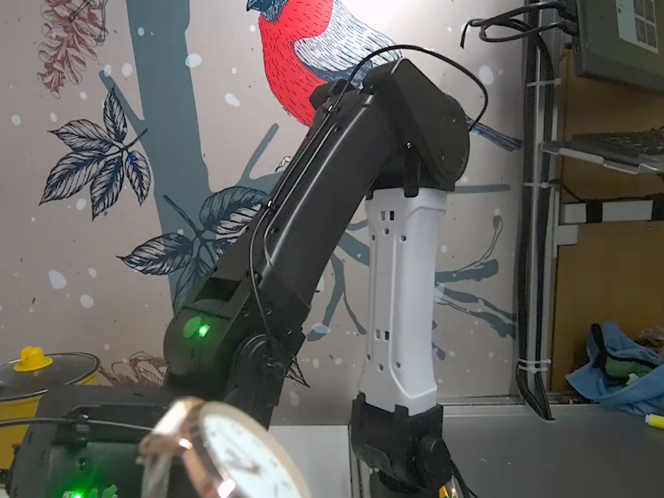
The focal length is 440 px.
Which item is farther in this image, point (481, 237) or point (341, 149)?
point (481, 237)

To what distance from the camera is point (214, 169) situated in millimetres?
699

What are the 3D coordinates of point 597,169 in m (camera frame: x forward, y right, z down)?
(0.719, 0.403, -0.111)

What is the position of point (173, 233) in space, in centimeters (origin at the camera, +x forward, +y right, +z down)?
(71.5, -26.2, -2.2)

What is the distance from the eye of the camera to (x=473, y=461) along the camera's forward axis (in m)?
0.590

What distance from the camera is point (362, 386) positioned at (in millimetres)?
430

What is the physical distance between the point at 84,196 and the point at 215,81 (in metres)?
0.281

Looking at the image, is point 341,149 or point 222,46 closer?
point 341,149

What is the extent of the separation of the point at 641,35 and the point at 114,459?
2.553 ft

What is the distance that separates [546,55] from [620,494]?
1.819 ft

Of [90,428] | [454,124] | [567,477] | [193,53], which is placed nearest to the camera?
[90,428]

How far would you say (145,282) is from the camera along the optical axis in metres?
0.729

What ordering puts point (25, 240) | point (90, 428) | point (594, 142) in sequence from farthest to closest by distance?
1. point (25, 240)
2. point (594, 142)
3. point (90, 428)

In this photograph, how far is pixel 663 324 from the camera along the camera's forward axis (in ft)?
2.564

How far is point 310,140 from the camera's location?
0.358m

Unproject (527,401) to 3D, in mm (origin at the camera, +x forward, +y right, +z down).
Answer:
(737, 317, 236)

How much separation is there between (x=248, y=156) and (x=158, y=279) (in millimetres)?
246

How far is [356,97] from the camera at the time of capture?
361mm

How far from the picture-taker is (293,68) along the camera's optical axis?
684mm

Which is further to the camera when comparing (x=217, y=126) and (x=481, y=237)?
(x=481, y=237)

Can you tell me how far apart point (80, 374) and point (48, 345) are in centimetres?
22.0

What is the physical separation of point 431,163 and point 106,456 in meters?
0.309

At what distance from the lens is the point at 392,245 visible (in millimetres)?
402
